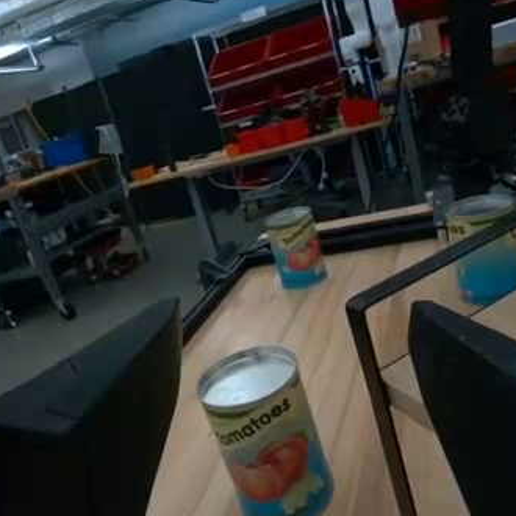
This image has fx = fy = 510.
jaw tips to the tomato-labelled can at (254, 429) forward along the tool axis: 15cm
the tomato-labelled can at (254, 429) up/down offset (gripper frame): 15cm down
